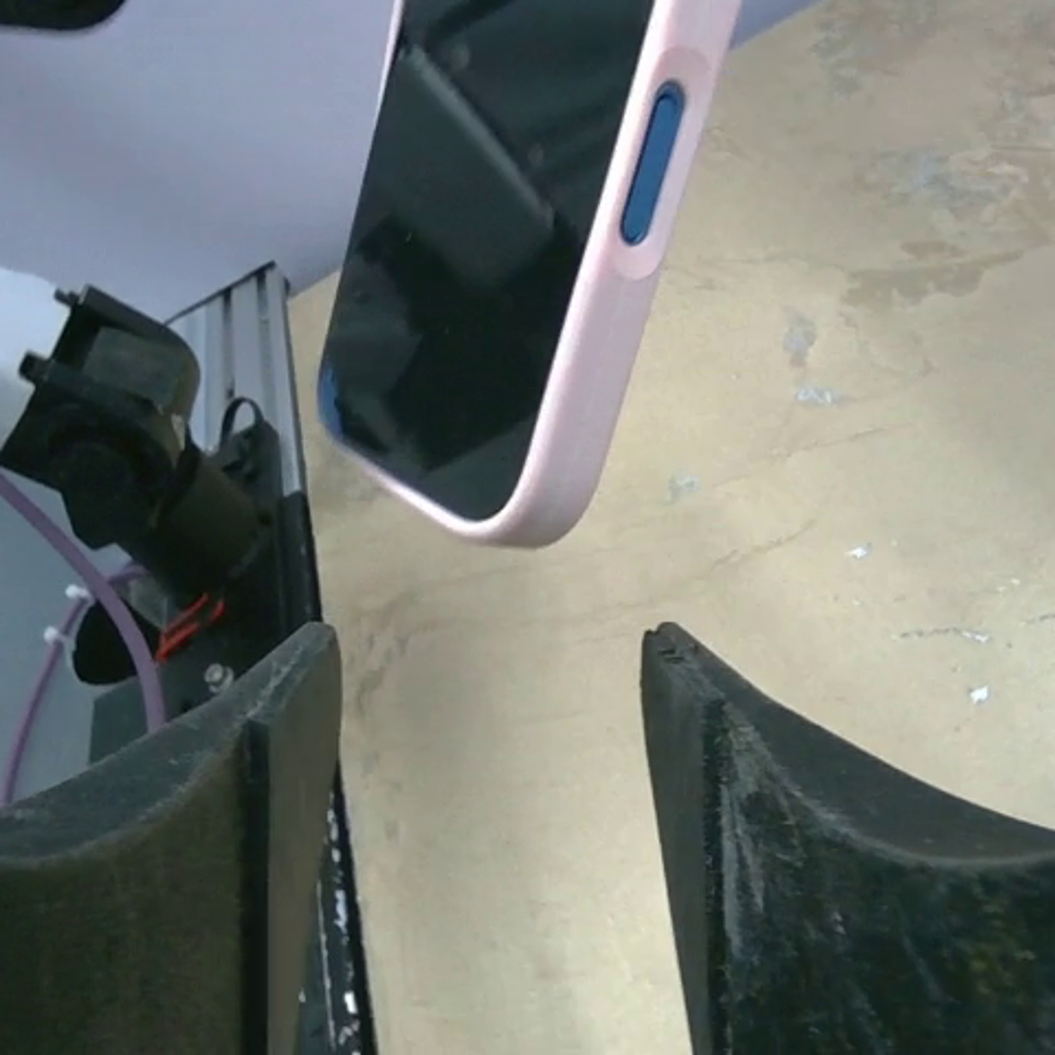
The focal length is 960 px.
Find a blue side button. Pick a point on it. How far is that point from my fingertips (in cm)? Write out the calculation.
Where the fingertips would meet: pixel (491, 641), depth ≈ 15.0 cm
Blue side button: pixel (642, 165), depth ≈ 11.5 cm
Ahead = object depth - fingertip depth = 11.5 - 15.0 = -3.5 cm
Right of the fingertips ≈ 1.9 cm
Down from the fingertips ≈ -6.1 cm
Total distance = √(ahead² + right² + down²) = √((-3.5)² + 1.9² + (-6.1)²) = 7.3 cm
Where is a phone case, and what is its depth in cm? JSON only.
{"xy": [623, 308], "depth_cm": 12.0}
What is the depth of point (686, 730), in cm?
11.6
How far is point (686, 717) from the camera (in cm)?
11.6
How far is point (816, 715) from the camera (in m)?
0.326
